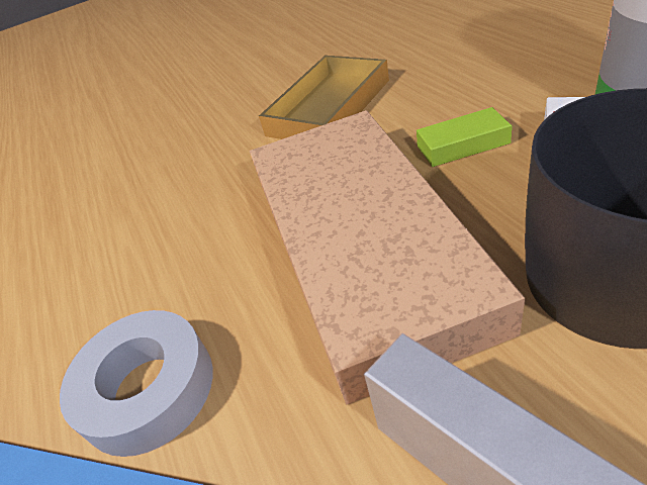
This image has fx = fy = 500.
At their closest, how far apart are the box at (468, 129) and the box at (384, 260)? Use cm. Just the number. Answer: 2.2
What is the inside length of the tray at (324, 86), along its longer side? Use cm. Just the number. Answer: 9.1
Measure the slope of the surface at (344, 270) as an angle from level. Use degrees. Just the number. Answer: 0
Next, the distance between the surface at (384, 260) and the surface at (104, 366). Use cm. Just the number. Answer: 13.8
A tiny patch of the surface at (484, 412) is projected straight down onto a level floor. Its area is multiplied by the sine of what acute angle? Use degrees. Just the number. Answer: 90
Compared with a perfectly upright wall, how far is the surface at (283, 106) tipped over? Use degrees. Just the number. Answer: 0
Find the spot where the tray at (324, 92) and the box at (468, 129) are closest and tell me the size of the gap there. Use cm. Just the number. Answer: 6.0
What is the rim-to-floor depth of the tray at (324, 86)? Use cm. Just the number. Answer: 1.5
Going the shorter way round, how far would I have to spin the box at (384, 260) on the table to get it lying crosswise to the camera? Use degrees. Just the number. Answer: 72
